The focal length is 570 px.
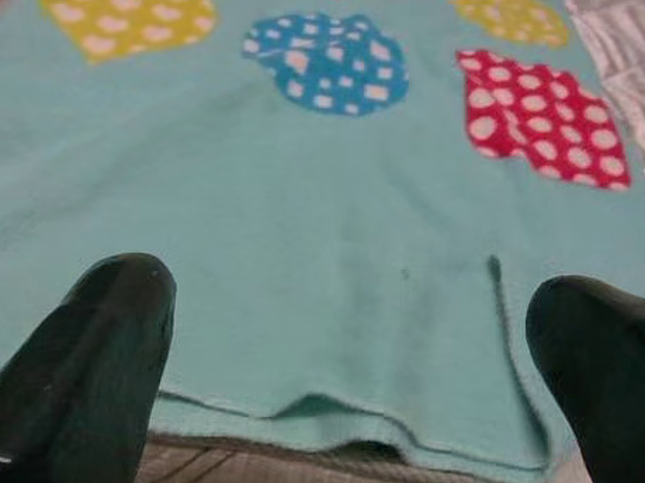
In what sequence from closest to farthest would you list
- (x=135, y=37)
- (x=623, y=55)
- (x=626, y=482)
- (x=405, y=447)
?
1. (x=626, y=482)
2. (x=405, y=447)
3. (x=135, y=37)
4. (x=623, y=55)

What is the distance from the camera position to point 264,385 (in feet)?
0.81

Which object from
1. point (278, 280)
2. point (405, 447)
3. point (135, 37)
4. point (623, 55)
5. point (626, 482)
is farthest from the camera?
point (623, 55)

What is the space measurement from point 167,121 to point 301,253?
0.394 ft

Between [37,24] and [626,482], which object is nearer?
[626,482]

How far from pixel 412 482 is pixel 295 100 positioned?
25.4 cm

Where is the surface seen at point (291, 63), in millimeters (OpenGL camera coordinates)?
(-22, 126, -408)

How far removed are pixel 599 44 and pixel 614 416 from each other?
60.6 centimetres

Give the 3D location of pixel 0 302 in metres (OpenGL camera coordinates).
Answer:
(-0.139, -0.026, -0.245)

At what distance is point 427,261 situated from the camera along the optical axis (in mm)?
323

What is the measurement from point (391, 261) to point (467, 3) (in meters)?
0.36

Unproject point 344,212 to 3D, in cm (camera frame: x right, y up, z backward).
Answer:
(1.3, 1.7, -33.3)

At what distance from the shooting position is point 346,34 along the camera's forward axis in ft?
1.50

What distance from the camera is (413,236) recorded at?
0.33 m

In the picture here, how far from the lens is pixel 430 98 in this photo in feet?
1.43

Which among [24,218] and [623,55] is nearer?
[24,218]

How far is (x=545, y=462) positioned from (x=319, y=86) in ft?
0.91

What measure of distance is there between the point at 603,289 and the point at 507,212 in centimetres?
29.4

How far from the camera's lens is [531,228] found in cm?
36.7

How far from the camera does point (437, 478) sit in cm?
24.5

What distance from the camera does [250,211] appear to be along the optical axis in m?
0.32

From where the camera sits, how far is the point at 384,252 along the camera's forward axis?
1.049ft

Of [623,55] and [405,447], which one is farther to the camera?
[623,55]
